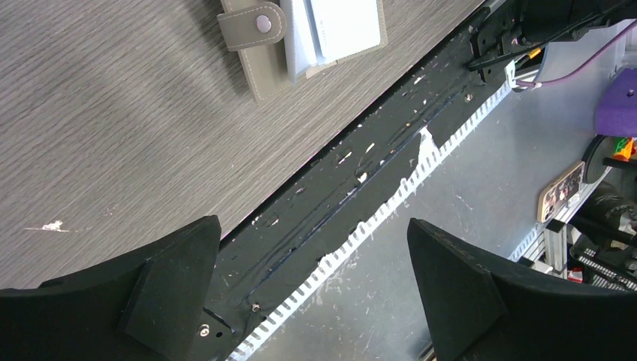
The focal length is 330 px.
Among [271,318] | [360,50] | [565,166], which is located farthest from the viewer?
[565,166]

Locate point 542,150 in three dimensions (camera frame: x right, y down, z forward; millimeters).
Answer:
(394, -54, 565)

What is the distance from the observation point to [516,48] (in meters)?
0.411

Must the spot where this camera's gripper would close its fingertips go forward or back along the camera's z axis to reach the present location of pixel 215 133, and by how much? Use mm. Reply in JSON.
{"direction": "forward", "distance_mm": 109}

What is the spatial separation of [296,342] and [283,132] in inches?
9.93

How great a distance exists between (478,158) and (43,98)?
1.568 ft

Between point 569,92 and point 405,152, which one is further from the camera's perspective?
point 569,92

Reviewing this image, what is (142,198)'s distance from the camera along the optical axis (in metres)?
0.245

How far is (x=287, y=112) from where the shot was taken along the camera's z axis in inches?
11.23

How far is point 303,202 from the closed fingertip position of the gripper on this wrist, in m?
0.177

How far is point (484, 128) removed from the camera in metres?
0.447

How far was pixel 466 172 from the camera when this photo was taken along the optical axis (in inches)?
18.05

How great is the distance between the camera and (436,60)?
36.2cm

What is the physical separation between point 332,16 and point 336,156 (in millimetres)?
129

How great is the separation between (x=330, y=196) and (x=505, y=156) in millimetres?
324

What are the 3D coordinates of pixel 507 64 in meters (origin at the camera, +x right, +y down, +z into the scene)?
(0.248, -0.154, 0.423)

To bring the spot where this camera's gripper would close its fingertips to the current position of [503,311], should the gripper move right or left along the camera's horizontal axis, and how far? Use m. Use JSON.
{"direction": "right", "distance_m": 0.045}

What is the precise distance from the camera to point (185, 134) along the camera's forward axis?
24.6 cm

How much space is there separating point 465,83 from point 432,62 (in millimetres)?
66

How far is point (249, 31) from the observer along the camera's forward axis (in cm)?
18.6

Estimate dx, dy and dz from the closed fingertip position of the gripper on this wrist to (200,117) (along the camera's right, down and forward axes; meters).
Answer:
(-0.087, -0.067, 0.099)

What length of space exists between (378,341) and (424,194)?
0.755 feet

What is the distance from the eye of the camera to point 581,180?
0.681 m

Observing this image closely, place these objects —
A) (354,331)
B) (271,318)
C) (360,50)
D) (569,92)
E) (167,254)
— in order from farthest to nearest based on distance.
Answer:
(569,92), (354,331), (271,318), (360,50), (167,254)

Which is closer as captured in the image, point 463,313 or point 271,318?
point 463,313

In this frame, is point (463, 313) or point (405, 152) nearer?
point (463, 313)

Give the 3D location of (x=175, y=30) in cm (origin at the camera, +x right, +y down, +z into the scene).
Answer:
(-9.8, -10.3, 22.1)
